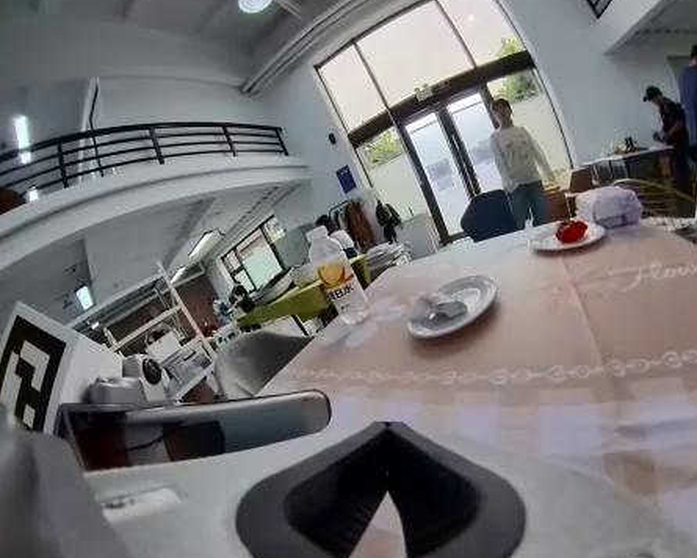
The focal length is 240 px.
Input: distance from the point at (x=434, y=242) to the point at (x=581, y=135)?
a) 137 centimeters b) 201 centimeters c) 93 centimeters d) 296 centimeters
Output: d
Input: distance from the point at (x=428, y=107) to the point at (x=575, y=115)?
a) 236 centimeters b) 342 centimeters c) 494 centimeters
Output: a
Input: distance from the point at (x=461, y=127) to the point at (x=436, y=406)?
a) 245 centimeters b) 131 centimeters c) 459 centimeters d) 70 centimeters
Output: c
